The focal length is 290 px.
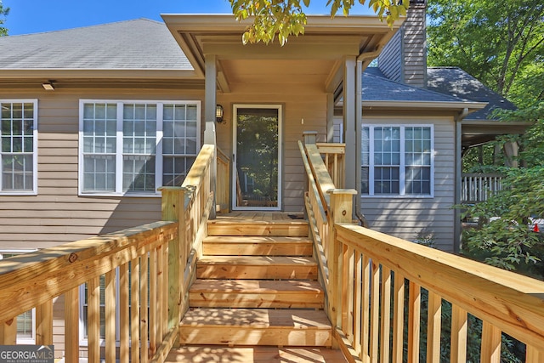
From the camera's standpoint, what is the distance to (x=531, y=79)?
823 centimetres

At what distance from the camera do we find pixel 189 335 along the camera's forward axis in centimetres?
224

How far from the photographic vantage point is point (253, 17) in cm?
330

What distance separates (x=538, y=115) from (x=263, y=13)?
22.2 feet

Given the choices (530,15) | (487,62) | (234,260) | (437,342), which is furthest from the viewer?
(487,62)

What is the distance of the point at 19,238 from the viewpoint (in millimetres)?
5363

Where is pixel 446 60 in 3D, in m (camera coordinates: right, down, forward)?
(8.79, -6.08, 14.36)

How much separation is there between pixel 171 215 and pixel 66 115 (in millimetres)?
4647

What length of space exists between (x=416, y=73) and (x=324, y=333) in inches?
304

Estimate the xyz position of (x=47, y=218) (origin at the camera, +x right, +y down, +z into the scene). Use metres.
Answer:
(-4.22, 0.70, 5.36)

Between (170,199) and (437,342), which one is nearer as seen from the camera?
(437,342)

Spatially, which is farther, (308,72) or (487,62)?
(487,62)

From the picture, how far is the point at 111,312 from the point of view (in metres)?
1.31

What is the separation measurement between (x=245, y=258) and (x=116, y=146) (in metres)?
3.78

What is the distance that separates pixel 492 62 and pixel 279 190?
13655mm

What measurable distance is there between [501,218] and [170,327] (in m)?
5.35

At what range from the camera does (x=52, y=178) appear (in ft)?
17.5

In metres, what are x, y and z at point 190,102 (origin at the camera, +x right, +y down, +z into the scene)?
(-1.52, -1.48, 5.34)

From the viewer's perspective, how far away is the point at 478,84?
884 centimetres

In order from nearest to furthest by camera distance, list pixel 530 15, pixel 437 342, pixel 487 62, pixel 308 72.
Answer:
pixel 437 342 → pixel 308 72 → pixel 530 15 → pixel 487 62

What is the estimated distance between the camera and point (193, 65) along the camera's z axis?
168 inches

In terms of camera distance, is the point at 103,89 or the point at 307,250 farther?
the point at 103,89

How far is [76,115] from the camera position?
533cm
